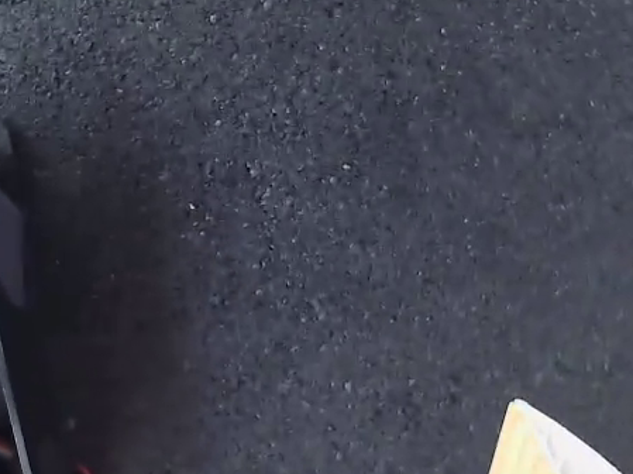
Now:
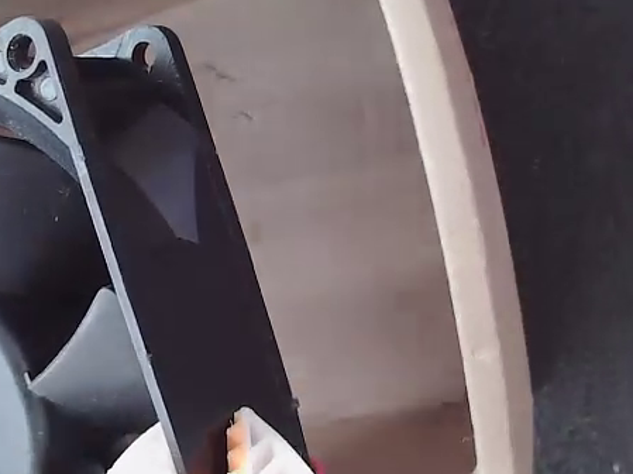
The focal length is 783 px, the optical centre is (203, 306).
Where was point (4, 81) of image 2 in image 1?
moved
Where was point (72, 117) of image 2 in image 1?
moved
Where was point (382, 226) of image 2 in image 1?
out of view
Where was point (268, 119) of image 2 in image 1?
out of view
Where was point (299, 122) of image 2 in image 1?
out of view
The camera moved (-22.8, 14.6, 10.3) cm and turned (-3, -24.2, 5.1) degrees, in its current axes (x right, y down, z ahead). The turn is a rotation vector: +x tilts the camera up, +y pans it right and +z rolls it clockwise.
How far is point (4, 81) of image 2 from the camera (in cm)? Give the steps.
Same point in image 1: it moved, so can't triangulate
Depth by eye ~ 11.4 cm
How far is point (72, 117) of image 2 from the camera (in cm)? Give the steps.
Same point in image 1: it moved, so can't triangulate
Depth by eye ~ 11.1 cm
